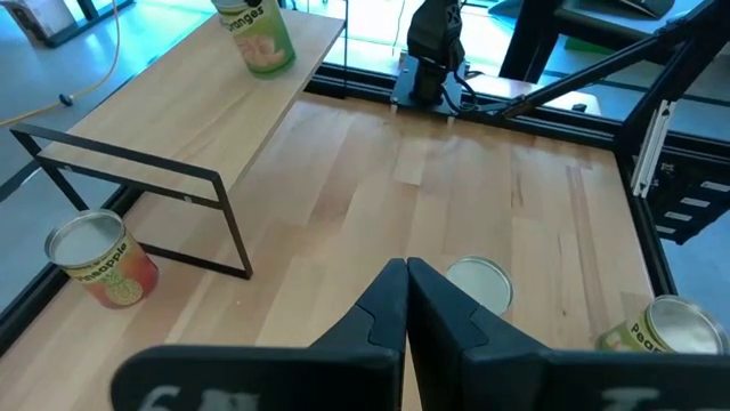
Operator: I'm wondering how far the spot at (233, 325) is from the spot at (222, 63). (Unit: millimetres)
Robot: 335 mm
Operator: I'm wondering how far the spot at (27, 79) is from the spot at (274, 313). (Unit: millimetres)
Robot: 2476 mm
Operator: I'm wondering how far the spot at (400, 123) is from the spot at (232, 242). (Unit: millimetres)
Robot: 362 mm
Operator: Which is farther from the spot the photo was taken from, the spot at (233, 325) or the spot at (232, 242)?
Robot: The spot at (232, 242)
Operator: Give me the difference in range between the spot at (400, 123) and the spot at (222, 63), the first being farther. (Unit: millimetres)
Robot: 184 mm
Operator: What's the z-distance of the spot at (27, 79) from the camera? (Unit: millimetres)
Robot: 1986 mm
